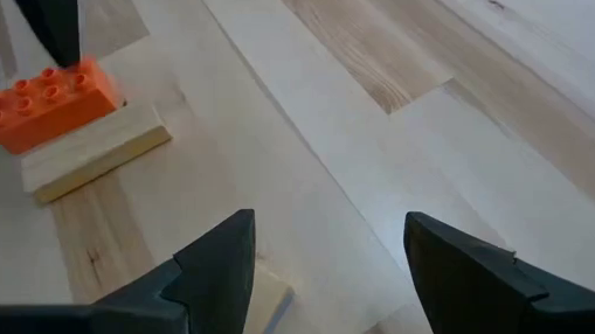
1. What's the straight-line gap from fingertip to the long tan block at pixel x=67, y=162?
It measures 16 centimetres.
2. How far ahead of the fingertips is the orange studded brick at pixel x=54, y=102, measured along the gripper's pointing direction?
Looks like 11 centimetres.
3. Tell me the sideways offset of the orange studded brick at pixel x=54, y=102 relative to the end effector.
Probably 15 centimetres left.
